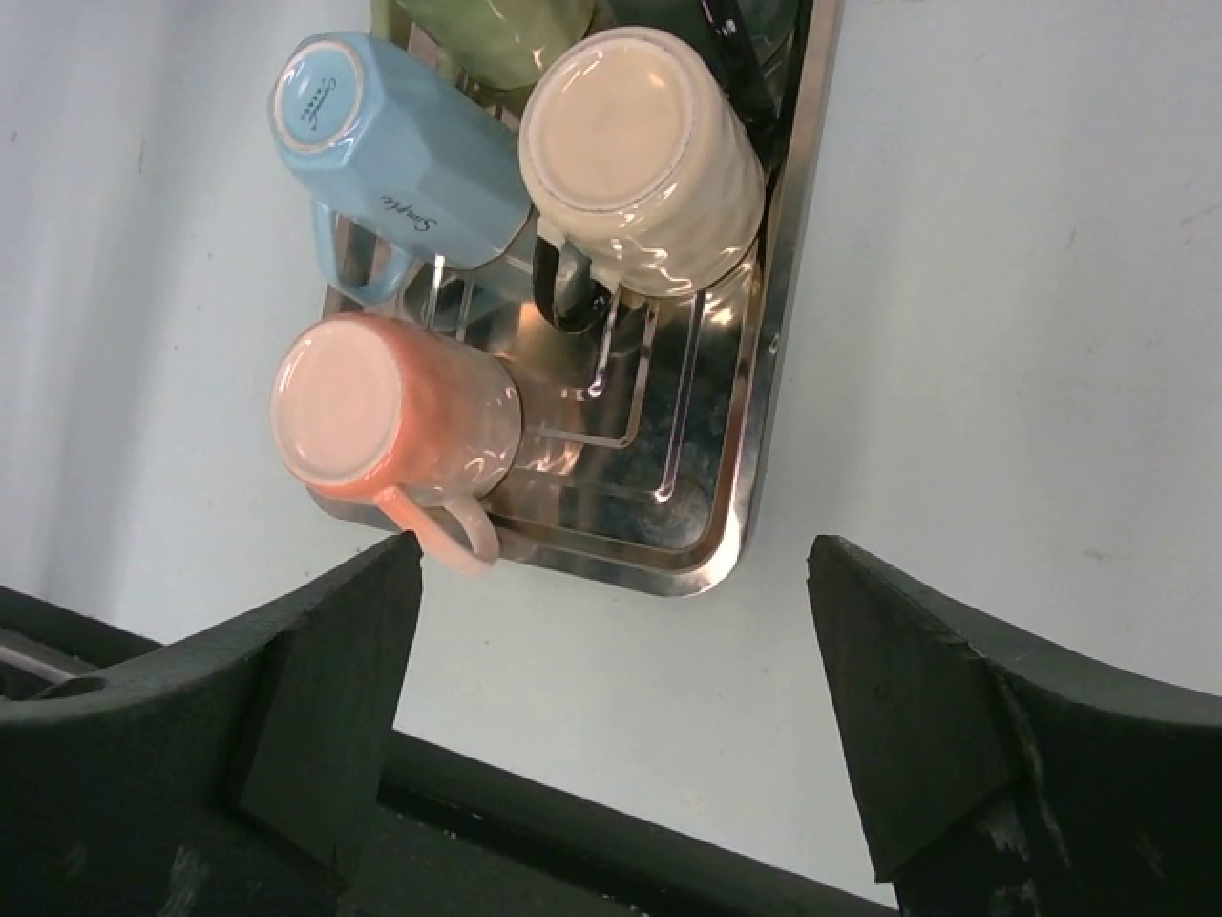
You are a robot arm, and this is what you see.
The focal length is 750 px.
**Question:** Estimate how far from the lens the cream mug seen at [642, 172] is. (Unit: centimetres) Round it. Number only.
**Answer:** 27

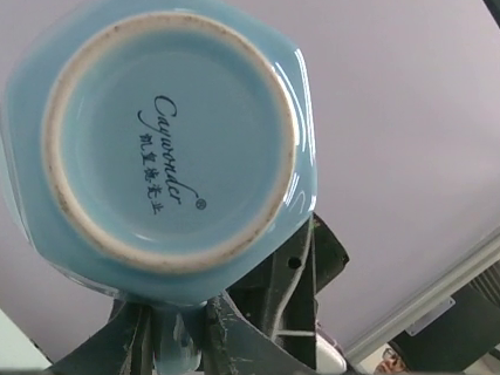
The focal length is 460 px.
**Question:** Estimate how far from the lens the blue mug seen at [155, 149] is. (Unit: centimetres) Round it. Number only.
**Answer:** 9

